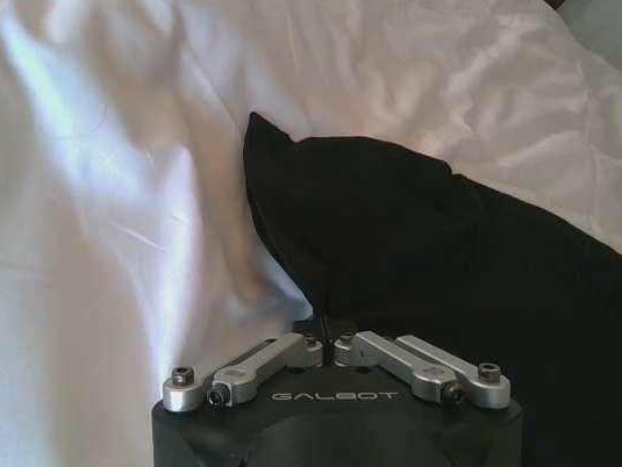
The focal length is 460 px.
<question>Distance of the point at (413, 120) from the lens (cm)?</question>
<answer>around 41.0 centimeters</answer>
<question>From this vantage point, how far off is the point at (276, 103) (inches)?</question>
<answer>around 12.2 inches</answer>
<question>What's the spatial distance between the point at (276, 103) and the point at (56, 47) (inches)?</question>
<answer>around 5.6 inches</answer>
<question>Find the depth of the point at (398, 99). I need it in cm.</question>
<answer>around 42.3 centimeters</answer>
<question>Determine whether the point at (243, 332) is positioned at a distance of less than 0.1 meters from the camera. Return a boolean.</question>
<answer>false</answer>
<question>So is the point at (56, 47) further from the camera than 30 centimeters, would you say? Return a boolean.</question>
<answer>false</answer>
